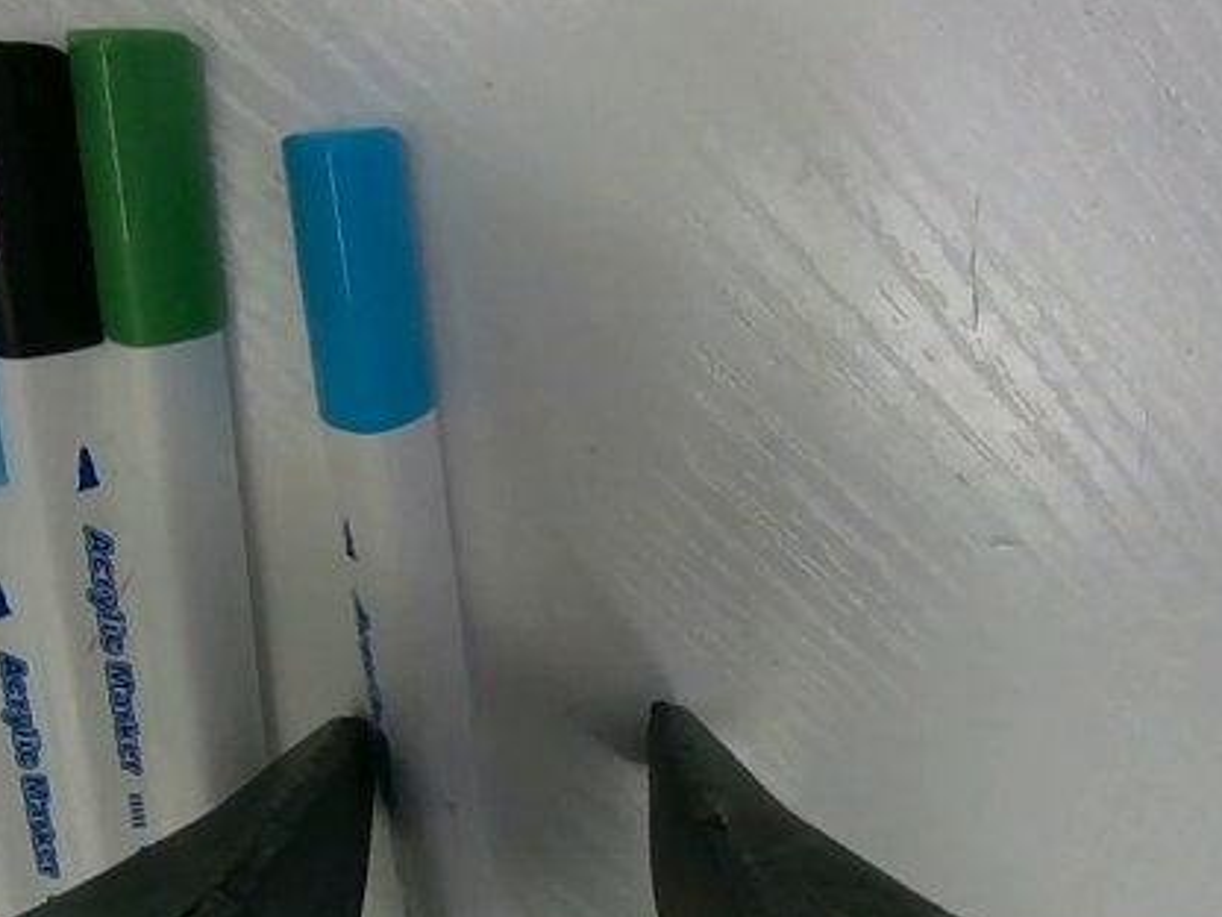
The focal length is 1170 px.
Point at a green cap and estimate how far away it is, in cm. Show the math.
Location: (142, 107)
Endpoints: (131, 30), (169, 342)
Apparent span = √((169 - 131)² + (342 - 30)²) = 314 px
Real span ≈ 3.1 cm
Distance = focal length × real span / apparent span = 1170 × 3.1 / 314 = 11.6 cm
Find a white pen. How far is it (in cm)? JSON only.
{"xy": [351, 210], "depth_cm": 11.7}
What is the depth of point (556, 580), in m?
0.14
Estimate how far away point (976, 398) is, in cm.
13.5
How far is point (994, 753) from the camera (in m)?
0.15
